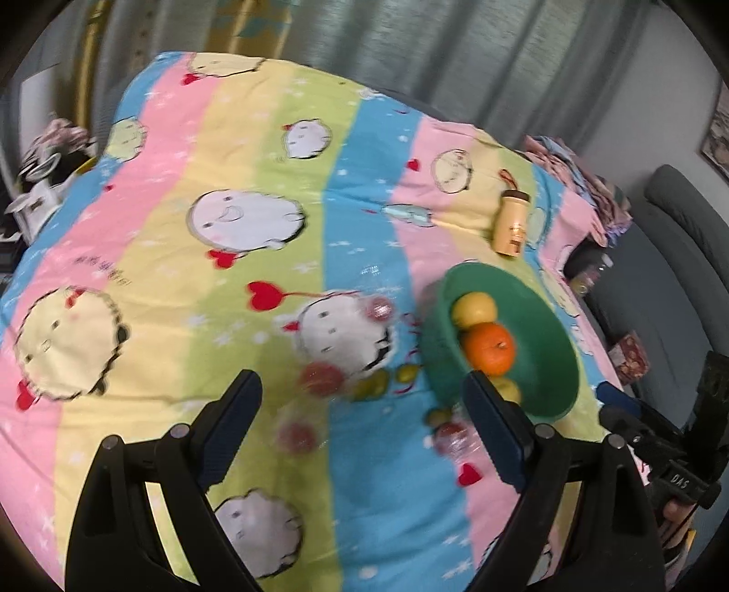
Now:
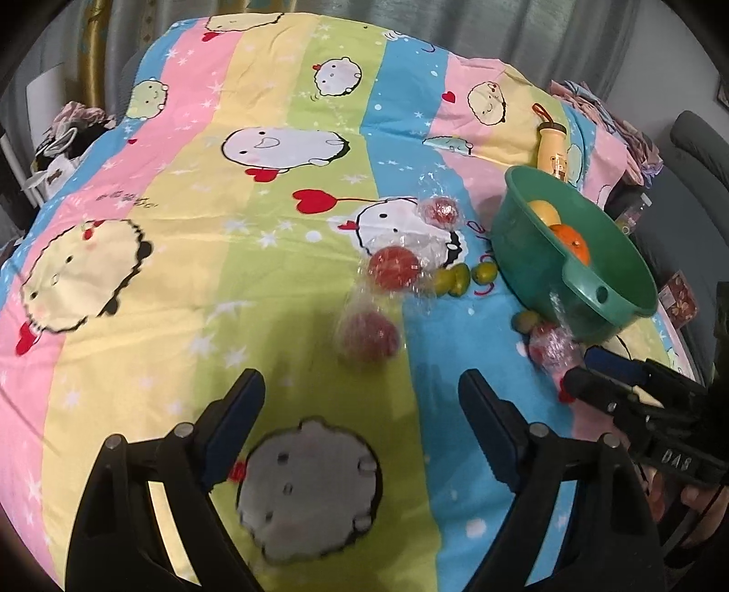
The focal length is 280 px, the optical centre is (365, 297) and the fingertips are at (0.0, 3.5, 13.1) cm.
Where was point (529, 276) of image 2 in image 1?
[444, 378]
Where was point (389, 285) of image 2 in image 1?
[316, 395]
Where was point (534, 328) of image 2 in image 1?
[441, 426]
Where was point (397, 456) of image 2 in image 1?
[315, 519]
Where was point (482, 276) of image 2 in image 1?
[402, 378]
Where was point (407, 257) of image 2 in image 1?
[331, 373]
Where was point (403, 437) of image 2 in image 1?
[320, 507]
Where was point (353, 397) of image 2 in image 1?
[285, 478]
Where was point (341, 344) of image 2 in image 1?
[275, 441]
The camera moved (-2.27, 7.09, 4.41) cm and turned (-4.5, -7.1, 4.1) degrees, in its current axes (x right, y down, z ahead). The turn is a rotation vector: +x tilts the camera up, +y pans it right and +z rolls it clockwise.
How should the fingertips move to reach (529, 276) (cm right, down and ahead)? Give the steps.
Same point in image 1: (444, 378)
Lens distortion: too large to triangulate
Depth ~ 19.5 cm
Right of the camera ~ 13.0 cm
Down from the camera ~ -1.7 cm
From the fingertips = (right, down, depth) - fingertips = (13.0, -1.7, 19.5) - (0.0, 3.5, 13.1) = (13.0, -5.2, 6.4) cm
Would the fingertips close on that exact spot? no
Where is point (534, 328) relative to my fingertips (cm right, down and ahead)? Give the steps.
Same point in image 1: (441, 426)
Lens distortion: too large to triangulate
Depth ~ 18.3 cm
Right of the camera ~ 12.8 cm
Down from the camera ~ 2.3 cm
From the fingertips = (right, down, depth) - fingertips = (12.8, 2.3, 18.3) - (0.0, 3.5, 13.1) = (12.8, -1.2, 5.2) cm
Would the fingertips close on that exact spot? no
